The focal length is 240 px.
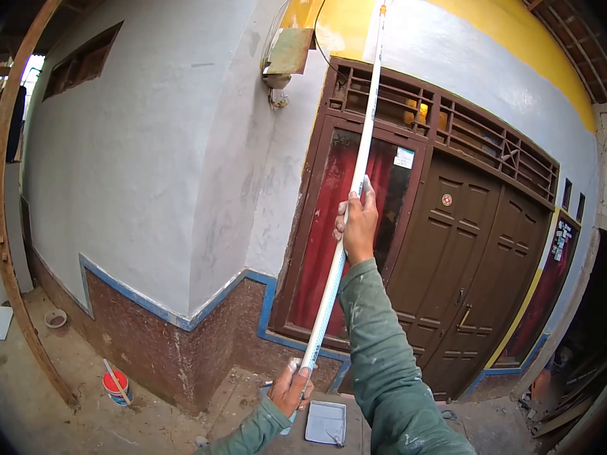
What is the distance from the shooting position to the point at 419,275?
128.7 cm

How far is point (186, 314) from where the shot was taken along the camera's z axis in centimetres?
80.3

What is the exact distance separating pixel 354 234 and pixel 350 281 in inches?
3.25

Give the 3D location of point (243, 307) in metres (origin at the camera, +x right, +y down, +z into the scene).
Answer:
(-0.389, 0.526, 1.439)

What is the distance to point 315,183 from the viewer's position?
1.25 m

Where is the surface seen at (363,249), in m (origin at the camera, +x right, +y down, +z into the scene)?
(0.100, 0.036, 0.379)

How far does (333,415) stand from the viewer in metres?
1.26

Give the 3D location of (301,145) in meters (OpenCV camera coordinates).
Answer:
(-0.009, -0.451, 1.243)

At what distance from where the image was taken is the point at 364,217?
0.39 metres

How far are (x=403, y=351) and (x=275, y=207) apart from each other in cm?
109.2

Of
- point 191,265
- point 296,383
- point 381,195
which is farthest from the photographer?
point 381,195

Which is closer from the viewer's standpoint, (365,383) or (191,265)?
(365,383)

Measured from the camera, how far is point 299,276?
1.37m

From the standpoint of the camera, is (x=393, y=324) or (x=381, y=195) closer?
(x=393, y=324)

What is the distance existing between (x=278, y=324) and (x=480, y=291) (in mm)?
1414

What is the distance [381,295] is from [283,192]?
3.291 feet

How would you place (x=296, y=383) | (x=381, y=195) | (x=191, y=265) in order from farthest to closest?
(x=381, y=195), (x=191, y=265), (x=296, y=383)

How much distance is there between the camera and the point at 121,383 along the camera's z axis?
815 mm

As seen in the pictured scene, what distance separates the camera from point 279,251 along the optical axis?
135.9 centimetres

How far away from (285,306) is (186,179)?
1.01 meters

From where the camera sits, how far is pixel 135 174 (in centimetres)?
72.1

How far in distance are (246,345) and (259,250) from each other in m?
0.74
